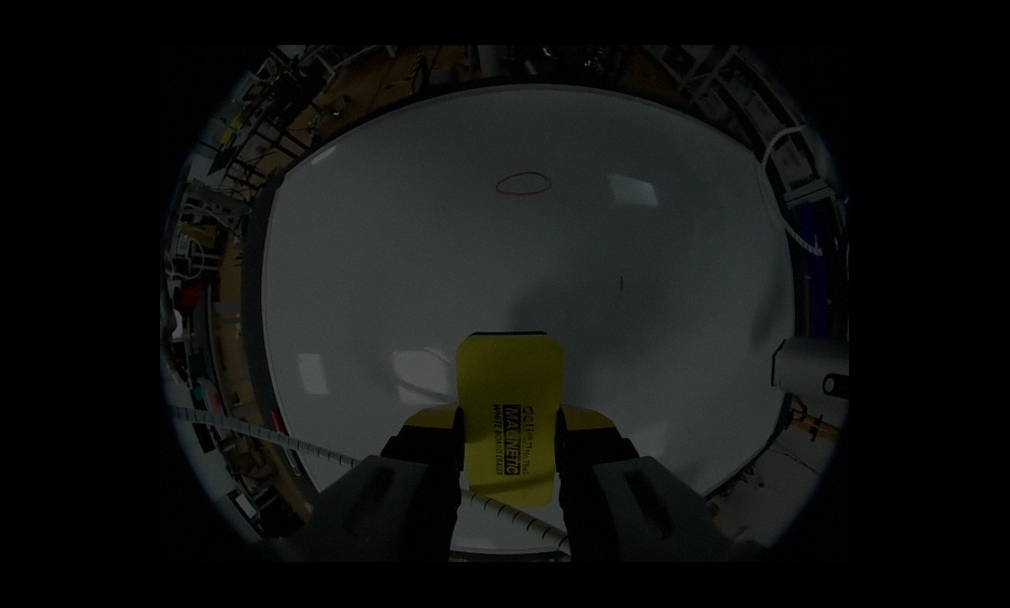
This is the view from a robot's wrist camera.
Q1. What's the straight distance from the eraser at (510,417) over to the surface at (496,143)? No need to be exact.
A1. 21 cm

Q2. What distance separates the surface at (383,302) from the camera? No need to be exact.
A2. 17 cm

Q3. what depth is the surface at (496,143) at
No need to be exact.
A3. 17 cm

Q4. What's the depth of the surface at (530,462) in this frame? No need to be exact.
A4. 9 cm

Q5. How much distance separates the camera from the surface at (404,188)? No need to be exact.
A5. 17 cm

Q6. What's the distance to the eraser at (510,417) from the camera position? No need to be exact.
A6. 9 cm

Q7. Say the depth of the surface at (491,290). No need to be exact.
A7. 17 cm

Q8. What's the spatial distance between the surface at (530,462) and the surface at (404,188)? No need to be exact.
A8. 23 cm

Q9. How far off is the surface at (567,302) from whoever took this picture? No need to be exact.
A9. 17 cm

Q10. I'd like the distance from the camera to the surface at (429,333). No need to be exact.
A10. 17 cm

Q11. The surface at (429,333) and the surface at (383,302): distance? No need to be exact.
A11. 5 cm

